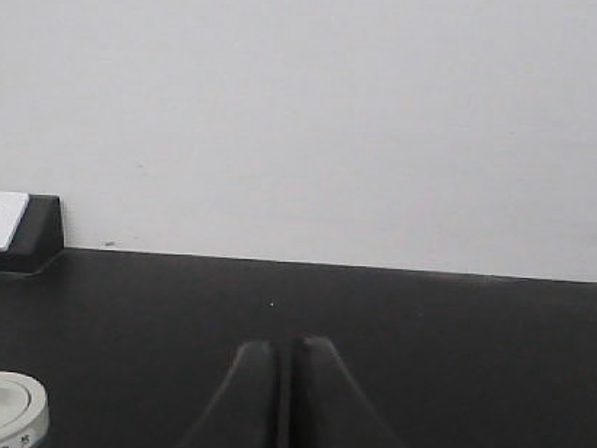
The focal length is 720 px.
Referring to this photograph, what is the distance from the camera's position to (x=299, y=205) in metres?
0.869

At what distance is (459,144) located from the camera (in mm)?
831

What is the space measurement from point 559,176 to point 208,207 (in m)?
0.413

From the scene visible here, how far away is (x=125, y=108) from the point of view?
84.2 centimetres

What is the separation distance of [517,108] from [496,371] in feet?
1.027

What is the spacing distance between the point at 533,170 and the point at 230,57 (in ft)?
1.215

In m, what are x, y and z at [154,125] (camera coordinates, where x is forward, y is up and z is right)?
(0.847, 0.116, -0.169)

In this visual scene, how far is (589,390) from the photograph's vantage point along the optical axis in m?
0.632

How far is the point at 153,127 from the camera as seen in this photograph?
2.784ft

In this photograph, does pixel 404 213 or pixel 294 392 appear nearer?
pixel 294 392

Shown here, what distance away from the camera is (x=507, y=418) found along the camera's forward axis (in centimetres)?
58.4

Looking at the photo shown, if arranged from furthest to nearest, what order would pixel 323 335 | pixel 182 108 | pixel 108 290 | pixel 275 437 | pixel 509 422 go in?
pixel 182 108 → pixel 108 290 → pixel 323 335 → pixel 509 422 → pixel 275 437

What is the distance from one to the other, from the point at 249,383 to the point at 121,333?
2.009 feet

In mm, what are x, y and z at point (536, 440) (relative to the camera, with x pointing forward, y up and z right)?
(557, -164, 180)

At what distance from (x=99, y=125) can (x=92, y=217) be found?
0.118 m

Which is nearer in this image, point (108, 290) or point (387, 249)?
point (108, 290)

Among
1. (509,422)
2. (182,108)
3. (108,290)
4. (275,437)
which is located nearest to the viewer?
(275,437)

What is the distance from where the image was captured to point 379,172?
84.8 centimetres

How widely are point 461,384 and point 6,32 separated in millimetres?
622

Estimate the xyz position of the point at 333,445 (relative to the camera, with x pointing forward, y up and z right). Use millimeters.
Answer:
(87, -26, 4)

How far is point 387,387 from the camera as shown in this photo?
2.026 feet

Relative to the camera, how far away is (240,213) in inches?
34.57
